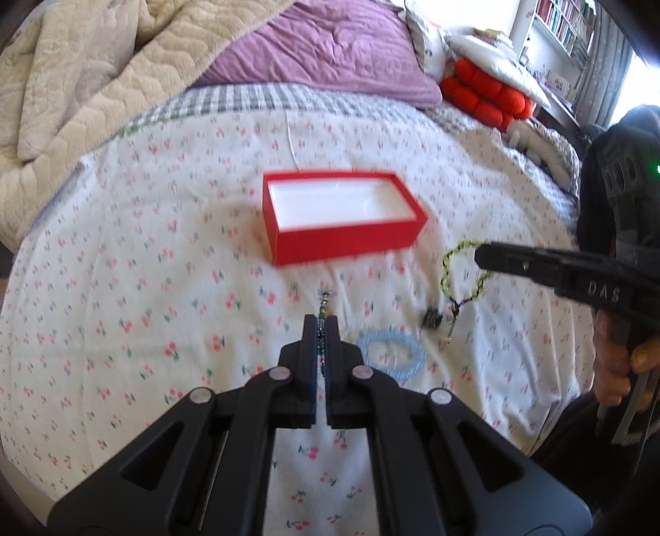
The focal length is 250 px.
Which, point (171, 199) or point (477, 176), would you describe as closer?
point (171, 199)

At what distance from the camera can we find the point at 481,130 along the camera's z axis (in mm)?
503

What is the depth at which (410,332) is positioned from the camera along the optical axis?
247 mm

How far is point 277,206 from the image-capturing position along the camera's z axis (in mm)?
267

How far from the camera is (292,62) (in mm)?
509

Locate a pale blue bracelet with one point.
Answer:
[390, 354]

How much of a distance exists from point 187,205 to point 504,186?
2.047 feet

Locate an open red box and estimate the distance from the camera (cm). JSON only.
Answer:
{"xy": [342, 215], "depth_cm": 28.1}

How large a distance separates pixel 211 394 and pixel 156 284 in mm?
206

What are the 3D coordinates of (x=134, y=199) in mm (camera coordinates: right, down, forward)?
(-250, -81, 270)

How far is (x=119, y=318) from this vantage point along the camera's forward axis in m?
0.19

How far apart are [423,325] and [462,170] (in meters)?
0.39

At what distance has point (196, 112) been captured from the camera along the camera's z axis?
14.44 inches

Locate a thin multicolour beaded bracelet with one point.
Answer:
(324, 300)

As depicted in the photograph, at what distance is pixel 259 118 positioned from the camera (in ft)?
1.24

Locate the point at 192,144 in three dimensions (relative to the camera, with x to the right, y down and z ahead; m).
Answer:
(-0.205, -0.186, 0.342)

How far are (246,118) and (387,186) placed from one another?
26.4 cm

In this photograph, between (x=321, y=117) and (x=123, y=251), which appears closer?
(x=123, y=251)

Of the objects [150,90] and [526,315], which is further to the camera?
[150,90]

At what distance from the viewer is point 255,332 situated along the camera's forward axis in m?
0.21
